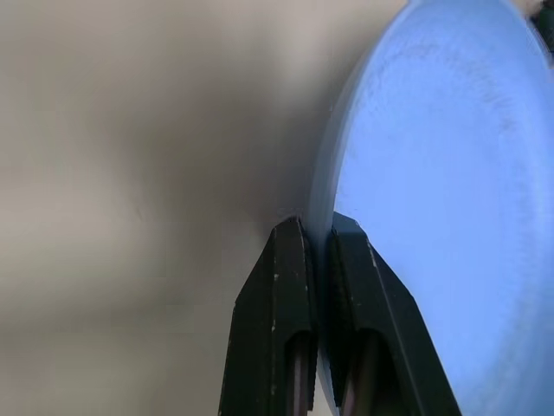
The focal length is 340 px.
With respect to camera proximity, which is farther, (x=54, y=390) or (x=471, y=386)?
(x=471, y=386)

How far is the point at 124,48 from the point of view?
9.9 centimetres

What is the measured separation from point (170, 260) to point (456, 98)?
0.457 ft

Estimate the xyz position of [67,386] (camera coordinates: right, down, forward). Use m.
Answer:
(-0.050, 0.044, 0.083)

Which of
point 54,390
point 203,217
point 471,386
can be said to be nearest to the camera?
point 54,390

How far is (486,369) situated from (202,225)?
0.154 meters

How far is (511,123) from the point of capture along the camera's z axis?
0.176 metres

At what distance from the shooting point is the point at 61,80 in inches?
3.51

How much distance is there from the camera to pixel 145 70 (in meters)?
0.103

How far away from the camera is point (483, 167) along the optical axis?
169 mm

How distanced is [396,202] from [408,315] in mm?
73

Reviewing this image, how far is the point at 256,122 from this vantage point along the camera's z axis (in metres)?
0.123

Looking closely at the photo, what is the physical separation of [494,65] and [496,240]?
86 millimetres

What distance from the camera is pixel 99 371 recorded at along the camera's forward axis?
8.7cm

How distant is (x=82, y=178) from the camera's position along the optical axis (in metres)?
0.090

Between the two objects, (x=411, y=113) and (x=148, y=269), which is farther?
(x=411, y=113)

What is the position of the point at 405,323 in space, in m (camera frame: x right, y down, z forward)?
(0.024, 0.021, 0.062)

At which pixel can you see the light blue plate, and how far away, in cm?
(432, 183), 14.5 cm
